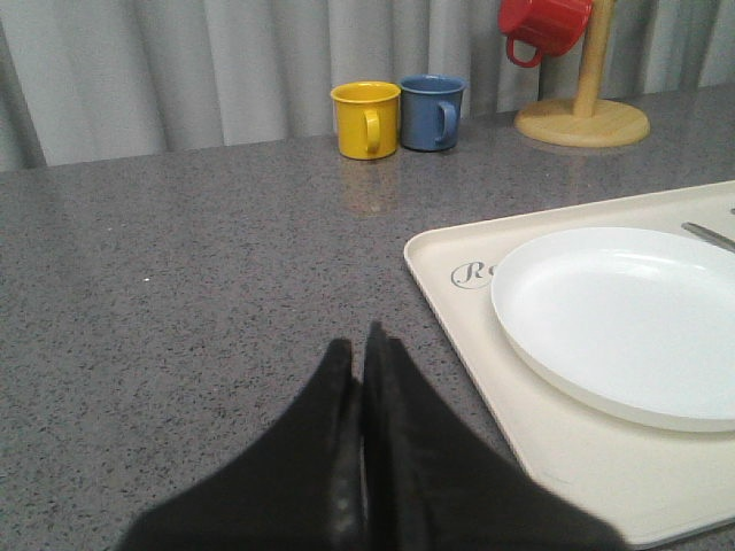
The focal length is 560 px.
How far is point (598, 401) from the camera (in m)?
0.288
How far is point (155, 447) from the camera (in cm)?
29.1
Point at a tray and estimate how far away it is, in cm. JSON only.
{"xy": [659, 482], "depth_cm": 25.9}
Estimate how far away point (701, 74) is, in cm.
78.7
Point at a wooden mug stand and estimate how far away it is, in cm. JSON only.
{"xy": [586, 121], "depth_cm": 65.9}
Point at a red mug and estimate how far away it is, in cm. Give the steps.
Location: (549, 25)
Edge pixels: (503, 33), (581, 33)
Size in the image = 581 − 503 = 78 px
Physical size ≈ 7.7 cm
Depth = focal length × physical size / size in the image = 560 × 7.7 / 78 = 55.3 cm
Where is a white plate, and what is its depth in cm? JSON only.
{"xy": [618, 315], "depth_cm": 36.2}
